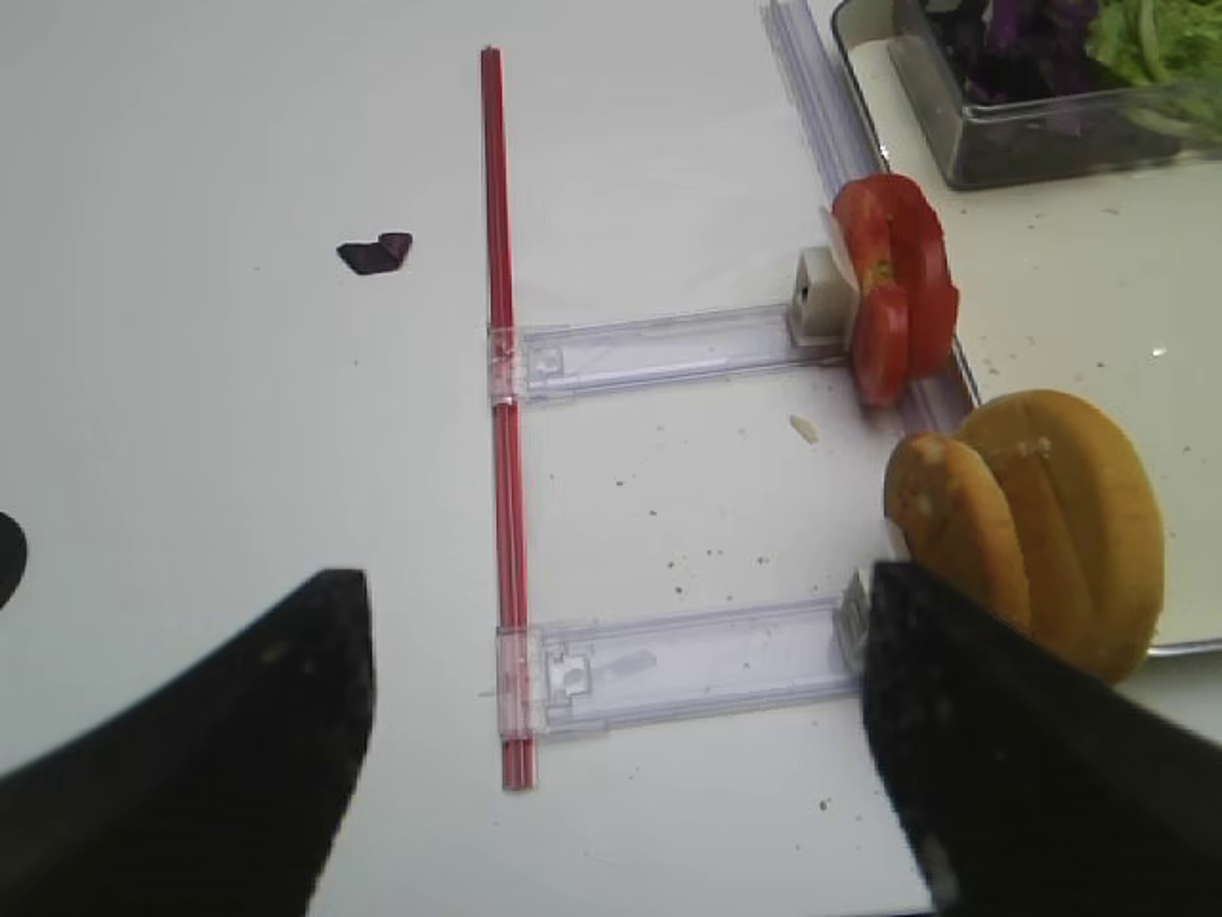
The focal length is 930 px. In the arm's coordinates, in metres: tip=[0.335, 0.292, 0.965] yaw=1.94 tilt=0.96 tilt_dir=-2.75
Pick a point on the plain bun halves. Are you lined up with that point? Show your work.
Plain bun halves: at (1032, 526)
Where the gripper would land if lowered straight down: (638, 870)
Offset right in the picture ≈ 0.118 m
Offset up in the picture ≈ 0.079 m
Picture right, in the arm's axes = (cos(yaw), sin(yaw)) = (cos(1.94), sin(1.94)) = (-0.361, 0.933)
Picture up, in the arm's axes = (-sin(yaw), cos(yaw)) = (-0.933, -0.361)
Move = offset right × picture right + offset up × picture up = 0.118 × (-0.361, 0.933) + 0.079 × (-0.933, -0.361) = (-0.116, 0.082) m
New position = tip + move = (0.335, 0.292) + (-0.116, 0.082) = (0.219, 0.374) m
Distance to move = √((-0.116)² + 0.082²) = 0.142 m
Lined up (within 0.02 m)? 0.142 ≥ 0.02, so no
